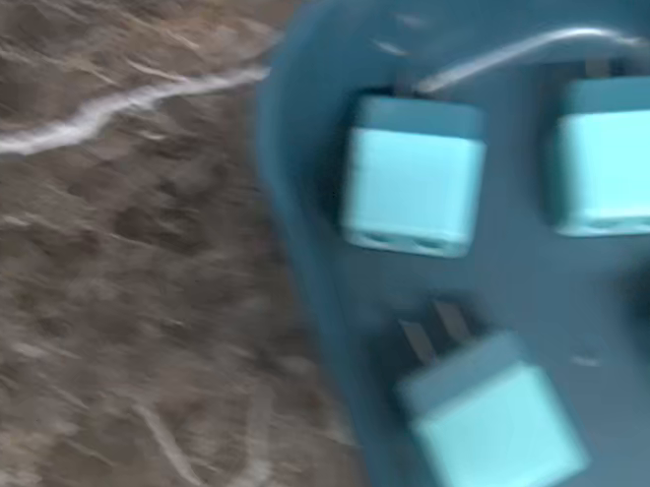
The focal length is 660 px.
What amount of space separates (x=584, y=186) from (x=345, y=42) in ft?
0.288

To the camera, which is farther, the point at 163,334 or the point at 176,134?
the point at 176,134

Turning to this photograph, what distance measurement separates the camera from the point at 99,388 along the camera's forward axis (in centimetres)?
23.9

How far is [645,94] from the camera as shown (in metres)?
0.223

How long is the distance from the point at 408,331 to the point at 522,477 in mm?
63

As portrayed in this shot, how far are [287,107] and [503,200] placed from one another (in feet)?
0.305

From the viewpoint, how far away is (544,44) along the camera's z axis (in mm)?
258

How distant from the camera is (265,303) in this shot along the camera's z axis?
24.3 centimetres

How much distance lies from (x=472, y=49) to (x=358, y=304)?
9.7cm

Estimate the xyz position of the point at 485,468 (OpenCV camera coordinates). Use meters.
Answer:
(0.048, 0.064, 0.196)

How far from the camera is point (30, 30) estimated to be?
11.01 inches

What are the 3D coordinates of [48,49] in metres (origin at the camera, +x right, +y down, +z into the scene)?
(-0.114, -0.073, 0.277)

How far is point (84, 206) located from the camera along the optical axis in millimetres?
258

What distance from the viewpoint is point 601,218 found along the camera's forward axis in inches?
8.55

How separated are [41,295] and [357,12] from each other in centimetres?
15.0

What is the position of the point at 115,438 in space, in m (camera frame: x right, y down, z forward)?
(-0.077, 0.067, 0.233)

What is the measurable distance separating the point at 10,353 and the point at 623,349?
0.732 ft

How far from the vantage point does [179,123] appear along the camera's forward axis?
26.4 centimetres

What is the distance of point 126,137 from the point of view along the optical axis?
26.4 cm
